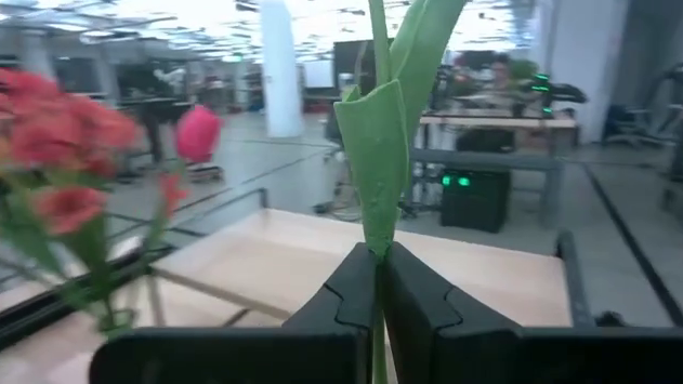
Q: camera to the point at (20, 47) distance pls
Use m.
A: 4.00
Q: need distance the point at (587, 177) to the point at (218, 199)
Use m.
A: 3.92
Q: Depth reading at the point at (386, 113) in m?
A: 0.10
